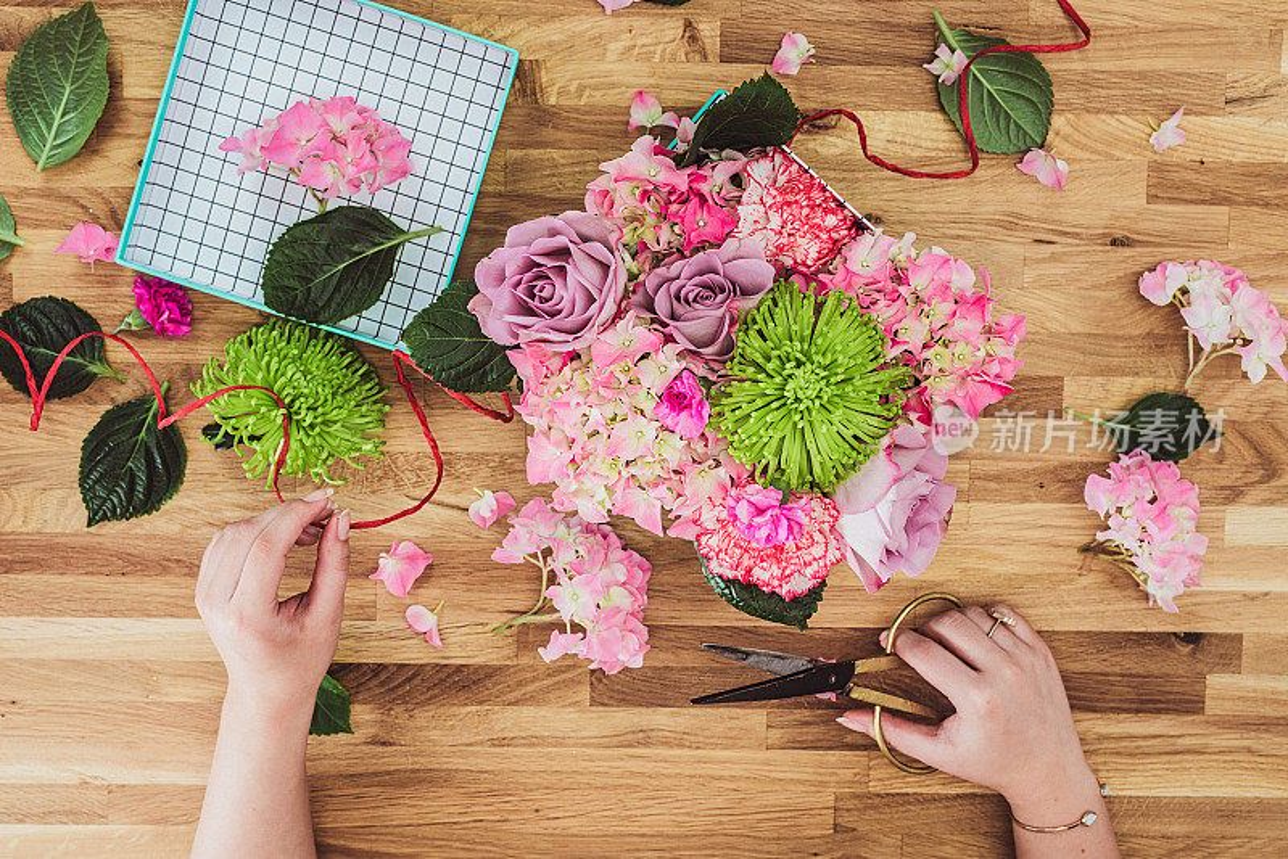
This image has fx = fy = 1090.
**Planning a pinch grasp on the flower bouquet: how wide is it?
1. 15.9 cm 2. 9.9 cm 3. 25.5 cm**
3. 25.5 cm

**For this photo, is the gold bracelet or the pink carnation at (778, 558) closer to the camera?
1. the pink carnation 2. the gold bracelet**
1. the pink carnation

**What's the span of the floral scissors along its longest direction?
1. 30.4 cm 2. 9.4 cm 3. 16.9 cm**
3. 16.9 cm

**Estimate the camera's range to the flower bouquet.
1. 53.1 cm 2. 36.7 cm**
1. 53.1 cm

